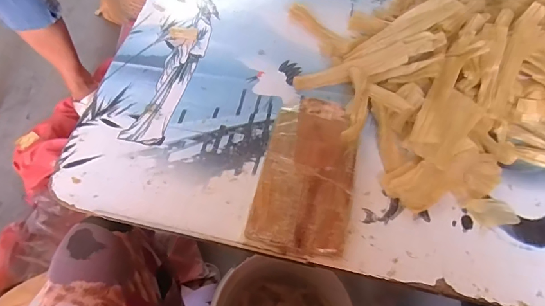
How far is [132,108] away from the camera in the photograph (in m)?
0.414

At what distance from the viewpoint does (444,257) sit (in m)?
0.341

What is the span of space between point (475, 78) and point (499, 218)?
5.55 inches

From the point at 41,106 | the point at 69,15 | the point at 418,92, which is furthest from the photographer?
the point at 69,15

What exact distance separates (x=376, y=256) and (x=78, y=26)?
1.161m

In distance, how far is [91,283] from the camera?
1.207 feet

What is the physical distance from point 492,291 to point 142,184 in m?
0.331

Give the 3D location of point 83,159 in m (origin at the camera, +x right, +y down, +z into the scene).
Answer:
(-0.194, 0.007, 0.382)

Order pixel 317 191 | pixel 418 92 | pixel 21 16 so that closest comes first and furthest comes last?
pixel 317 191, pixel 418 92, pixel 21 16

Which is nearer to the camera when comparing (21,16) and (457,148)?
(457,148)

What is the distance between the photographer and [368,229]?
0.353 metres

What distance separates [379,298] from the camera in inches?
30.05

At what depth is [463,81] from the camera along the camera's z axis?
39.3cm

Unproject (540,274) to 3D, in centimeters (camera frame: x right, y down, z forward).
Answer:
(23.3, 10.6, 33.6)

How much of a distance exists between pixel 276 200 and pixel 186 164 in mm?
103

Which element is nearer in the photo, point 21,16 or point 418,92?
point 418,92

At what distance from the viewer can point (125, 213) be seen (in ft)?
1.167

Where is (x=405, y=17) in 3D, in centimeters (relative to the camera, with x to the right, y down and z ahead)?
(15.0, -15.4, 42.9)

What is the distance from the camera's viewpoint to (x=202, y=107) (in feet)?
1.366

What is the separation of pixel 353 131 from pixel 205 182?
0.152 meters

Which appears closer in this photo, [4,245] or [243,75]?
[243,75]

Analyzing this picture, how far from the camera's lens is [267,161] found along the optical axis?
365 millimetres
